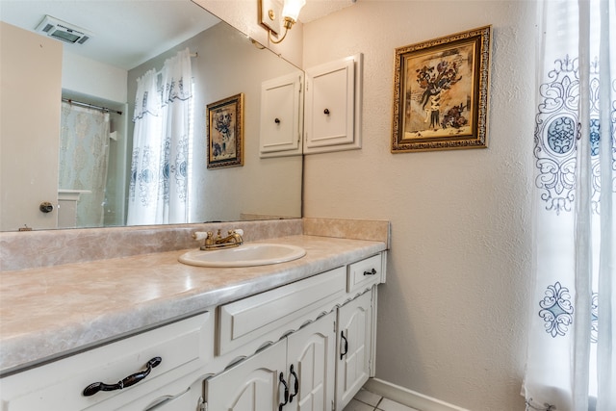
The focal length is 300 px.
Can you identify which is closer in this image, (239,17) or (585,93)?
(585,93)

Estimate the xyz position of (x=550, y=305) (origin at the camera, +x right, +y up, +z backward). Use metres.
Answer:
(0.88, -0.37, -1.08)

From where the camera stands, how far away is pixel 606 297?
38.6 inches

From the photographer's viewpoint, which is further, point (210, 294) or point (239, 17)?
point (239, 17)

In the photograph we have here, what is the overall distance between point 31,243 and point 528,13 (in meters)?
1.88

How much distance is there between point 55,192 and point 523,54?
1.72 meters

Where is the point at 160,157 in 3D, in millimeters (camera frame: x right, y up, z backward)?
(-561, 183, -1130)

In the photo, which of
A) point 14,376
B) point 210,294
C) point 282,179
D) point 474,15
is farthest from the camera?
point 282,179

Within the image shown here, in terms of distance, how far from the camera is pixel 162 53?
3.65 ft

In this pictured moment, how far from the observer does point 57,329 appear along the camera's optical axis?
16.9 inches

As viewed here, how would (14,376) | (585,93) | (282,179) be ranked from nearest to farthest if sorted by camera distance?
(14,376) → (585,93) → (282,179)

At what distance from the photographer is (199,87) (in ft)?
4.12

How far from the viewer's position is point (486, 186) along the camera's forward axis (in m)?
1.26

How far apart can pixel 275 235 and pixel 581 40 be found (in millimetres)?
1446

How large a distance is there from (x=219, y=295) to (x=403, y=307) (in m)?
1.09

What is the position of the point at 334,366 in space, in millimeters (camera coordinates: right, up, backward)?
(104, -632, -1170)

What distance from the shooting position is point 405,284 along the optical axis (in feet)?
4.79

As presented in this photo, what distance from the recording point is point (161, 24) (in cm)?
112

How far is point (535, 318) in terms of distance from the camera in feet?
3.63

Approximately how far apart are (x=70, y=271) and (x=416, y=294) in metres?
1.34

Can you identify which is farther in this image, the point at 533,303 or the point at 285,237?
the point at 285,237

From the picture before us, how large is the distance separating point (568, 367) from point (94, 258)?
1.64 metres

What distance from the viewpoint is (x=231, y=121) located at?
1419 millimetres
